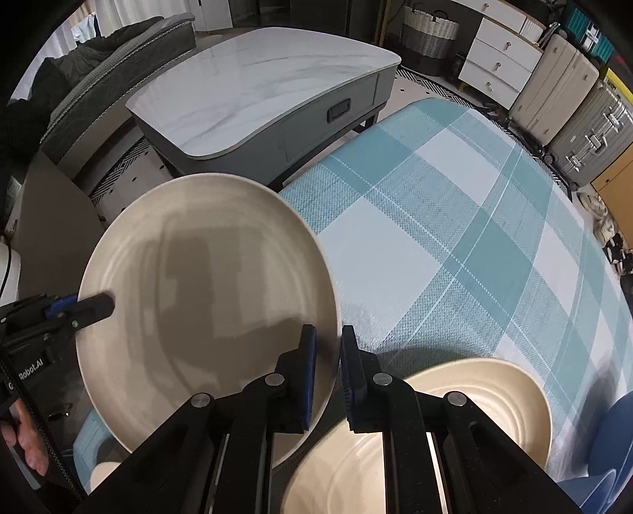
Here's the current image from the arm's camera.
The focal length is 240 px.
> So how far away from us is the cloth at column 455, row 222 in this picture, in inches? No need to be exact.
7
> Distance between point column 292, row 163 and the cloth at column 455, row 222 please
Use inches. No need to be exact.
15
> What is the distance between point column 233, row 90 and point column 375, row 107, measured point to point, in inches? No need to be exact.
15
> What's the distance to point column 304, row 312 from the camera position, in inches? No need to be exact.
6
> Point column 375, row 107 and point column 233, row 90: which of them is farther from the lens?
point column 375, row 107
